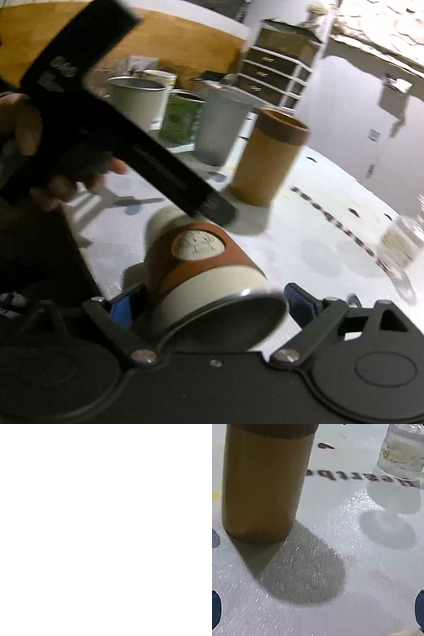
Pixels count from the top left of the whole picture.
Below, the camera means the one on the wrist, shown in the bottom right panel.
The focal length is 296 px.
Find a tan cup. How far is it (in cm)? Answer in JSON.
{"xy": [272, 462], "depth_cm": 20.8}
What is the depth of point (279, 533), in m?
0.26
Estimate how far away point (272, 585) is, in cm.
21.6
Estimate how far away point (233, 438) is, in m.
0.20
